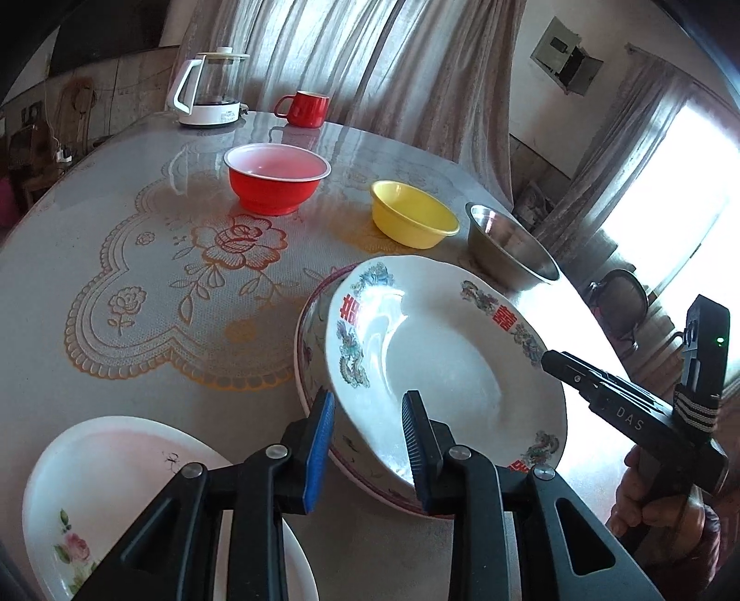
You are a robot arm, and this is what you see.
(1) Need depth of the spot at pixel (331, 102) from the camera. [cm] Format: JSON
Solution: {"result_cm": 134.4}
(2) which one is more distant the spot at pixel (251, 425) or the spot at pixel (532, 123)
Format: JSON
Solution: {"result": "spot at pixel (532, 123)"}
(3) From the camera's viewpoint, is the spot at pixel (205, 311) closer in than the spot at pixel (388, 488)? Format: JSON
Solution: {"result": false}
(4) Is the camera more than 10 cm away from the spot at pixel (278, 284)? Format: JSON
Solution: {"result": true}
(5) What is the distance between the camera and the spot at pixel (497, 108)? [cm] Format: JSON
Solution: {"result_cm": 133.2}
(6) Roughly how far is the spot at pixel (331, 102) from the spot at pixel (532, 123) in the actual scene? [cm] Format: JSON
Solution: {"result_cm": 172.5}
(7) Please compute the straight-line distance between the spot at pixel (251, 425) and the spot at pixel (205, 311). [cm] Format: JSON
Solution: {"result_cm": 8.7}
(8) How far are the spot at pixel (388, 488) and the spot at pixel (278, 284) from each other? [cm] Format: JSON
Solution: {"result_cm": 16.6}
